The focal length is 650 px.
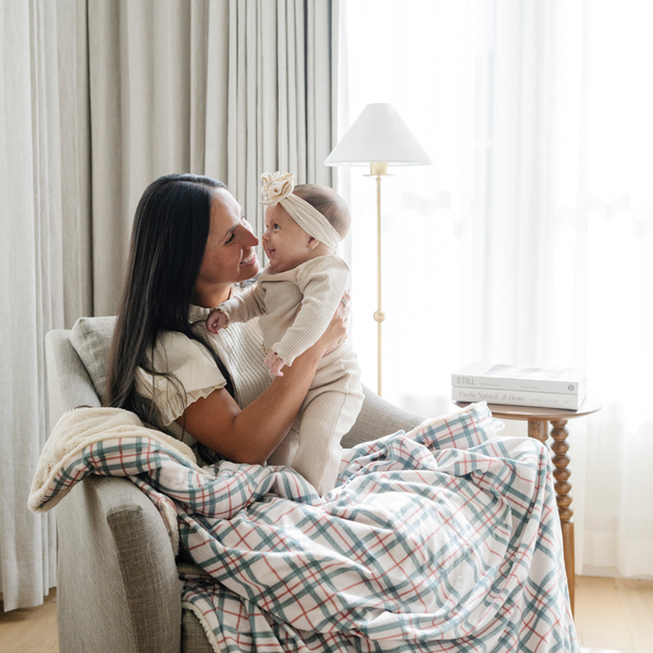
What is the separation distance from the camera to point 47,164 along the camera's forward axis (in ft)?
6.80

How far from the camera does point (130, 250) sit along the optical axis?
1.36 meters

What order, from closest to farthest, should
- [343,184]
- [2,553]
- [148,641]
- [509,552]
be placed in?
[148,641], [509,552], [2,553], [343,184]

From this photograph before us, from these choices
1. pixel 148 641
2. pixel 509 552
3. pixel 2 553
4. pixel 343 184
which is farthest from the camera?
pixel 343 184

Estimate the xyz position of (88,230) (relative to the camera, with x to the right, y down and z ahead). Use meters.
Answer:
(-0.90, -0.36, 2.46)

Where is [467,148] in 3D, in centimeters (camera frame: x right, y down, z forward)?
(49, -62, 226)

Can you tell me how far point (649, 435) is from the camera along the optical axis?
221 cm

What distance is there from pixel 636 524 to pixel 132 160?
7.20 ft

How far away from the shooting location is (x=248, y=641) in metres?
0.96

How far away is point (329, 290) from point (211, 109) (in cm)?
128

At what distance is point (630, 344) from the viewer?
221cm

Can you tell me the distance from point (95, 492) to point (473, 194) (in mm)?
1679

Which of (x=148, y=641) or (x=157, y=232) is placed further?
(x=157, y=232)

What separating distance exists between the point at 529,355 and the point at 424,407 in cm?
41

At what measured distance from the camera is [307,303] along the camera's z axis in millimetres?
1307

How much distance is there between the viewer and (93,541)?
1.11 meters

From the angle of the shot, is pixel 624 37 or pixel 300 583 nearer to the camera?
pixel 300 583

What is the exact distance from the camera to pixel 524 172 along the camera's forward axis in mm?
2230

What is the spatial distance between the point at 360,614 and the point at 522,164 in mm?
1723

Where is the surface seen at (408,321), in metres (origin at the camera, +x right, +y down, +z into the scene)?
(0.30, -0.02, 2.36)

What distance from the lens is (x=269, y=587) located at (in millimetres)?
975

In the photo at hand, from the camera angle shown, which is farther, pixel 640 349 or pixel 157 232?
pixel 640 349

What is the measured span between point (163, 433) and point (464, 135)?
1.58 m
